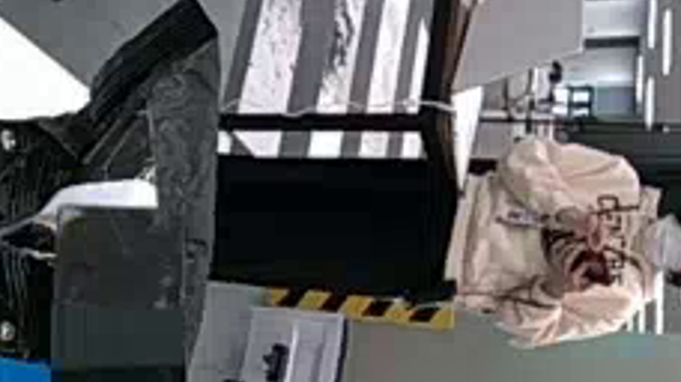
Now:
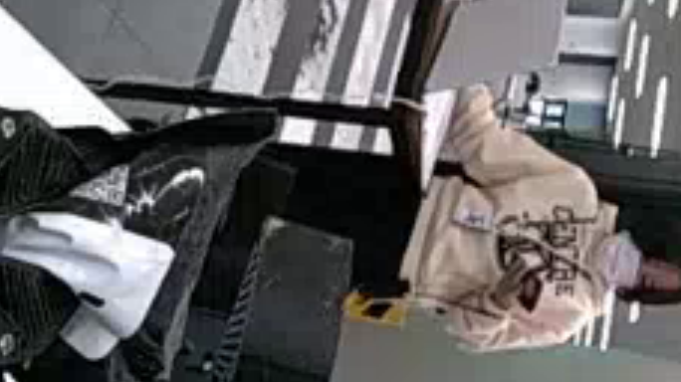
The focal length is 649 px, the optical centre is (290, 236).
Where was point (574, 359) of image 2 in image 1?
[630, 346]
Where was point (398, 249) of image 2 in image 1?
[441, 250]
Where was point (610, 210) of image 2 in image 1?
[653, 194]
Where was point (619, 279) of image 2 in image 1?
[668, 262]
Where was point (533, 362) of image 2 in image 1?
[587, 353]
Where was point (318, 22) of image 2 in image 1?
[334, 36]
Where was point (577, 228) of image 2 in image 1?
[622, 216]
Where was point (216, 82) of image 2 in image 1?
[242, 104]
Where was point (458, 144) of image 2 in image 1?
[490, 141]
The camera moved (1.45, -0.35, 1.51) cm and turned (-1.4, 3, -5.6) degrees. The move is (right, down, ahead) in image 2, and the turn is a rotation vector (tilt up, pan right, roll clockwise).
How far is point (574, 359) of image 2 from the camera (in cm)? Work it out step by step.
Match in image 1: (630, 346)
Lens distortion: small
With the camera's turn undone = (630, 346) rotated by (1.4, -3, 5.6) degrees = (575, 357)
Disparity in y = 357 - 359 = -2 px, too small to triangulate
Depth by eye ≈ 226.3 cm
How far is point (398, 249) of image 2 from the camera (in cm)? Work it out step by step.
Match in image 1: (441, 250)
Lens distortion: small
With the camera's turn undone = (441, 250) rotated by (1.4, -3, 5.6) degrees = (404, 247)
Disparity in x = 404 - 398 = 6 px, too small to triangulate
Depth by eye ≈ 175.5 cm
